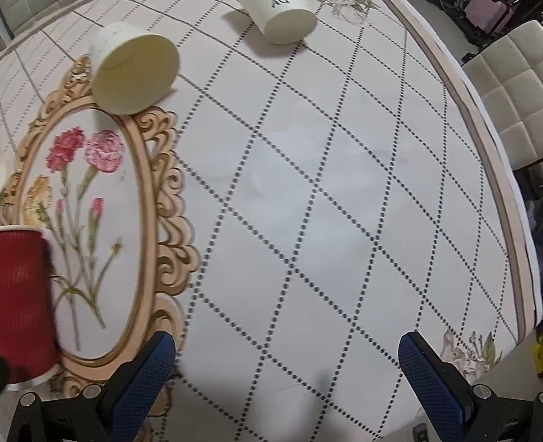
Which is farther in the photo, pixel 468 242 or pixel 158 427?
pixel 468 242

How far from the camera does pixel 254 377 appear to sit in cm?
16.3

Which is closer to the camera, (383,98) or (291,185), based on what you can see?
(291,185)

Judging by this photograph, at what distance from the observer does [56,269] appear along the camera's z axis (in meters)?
0.17

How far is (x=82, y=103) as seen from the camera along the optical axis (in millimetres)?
198

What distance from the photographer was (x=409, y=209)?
0.20 meters

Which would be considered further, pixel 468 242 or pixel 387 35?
pixel 387 35

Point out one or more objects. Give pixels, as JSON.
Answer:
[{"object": "white chair", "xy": [537, 91]}]

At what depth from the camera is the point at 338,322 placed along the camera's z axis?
176 mm

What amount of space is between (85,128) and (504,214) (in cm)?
43.4

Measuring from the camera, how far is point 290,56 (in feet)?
0.74

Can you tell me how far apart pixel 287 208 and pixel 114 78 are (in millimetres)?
167

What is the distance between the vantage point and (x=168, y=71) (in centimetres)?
18.3

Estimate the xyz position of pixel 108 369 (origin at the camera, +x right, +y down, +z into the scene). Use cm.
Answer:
(-12.7, 10.6, 15.3)

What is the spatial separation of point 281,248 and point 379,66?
22.0cm

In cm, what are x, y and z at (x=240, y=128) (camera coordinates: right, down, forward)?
(-2.4, -7.4, 20.2)

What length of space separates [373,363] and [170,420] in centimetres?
16.3

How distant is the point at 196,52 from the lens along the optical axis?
0.22m
